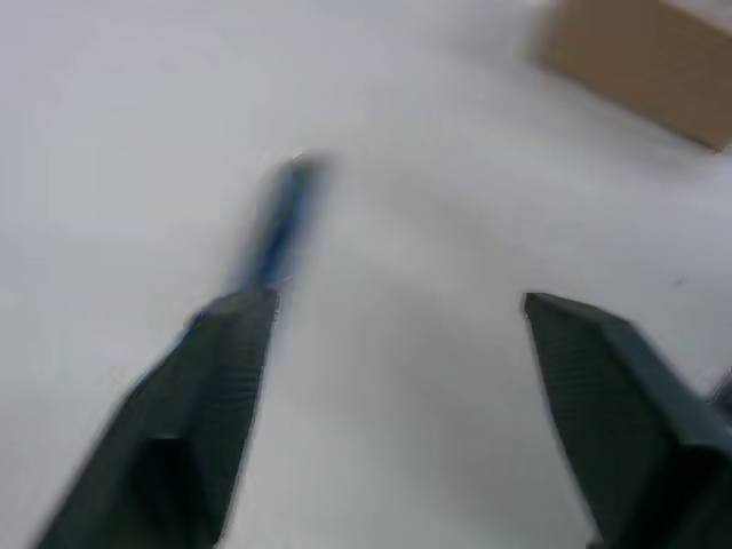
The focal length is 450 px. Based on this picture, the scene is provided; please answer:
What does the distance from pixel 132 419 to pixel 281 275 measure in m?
0.127

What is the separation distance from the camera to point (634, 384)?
0.064 m

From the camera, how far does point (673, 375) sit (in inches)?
2.53

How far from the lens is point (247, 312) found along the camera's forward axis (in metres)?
0.084

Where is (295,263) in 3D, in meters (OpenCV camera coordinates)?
(-0.030, -0.005, 0.192)

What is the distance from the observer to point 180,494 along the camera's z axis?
6.3cm

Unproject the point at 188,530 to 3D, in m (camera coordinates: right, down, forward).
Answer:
(-0.026, 0.037, 0.065)

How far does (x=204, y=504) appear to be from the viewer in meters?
0.064

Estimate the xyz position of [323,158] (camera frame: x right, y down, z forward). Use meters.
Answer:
(-0.021, -0.060, 0.227)

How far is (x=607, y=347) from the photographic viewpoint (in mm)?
70

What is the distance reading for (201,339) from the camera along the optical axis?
0.236 ft

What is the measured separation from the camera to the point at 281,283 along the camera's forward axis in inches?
7.25

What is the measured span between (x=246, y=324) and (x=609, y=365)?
0.200 feet

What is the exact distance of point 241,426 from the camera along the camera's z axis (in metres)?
0.079
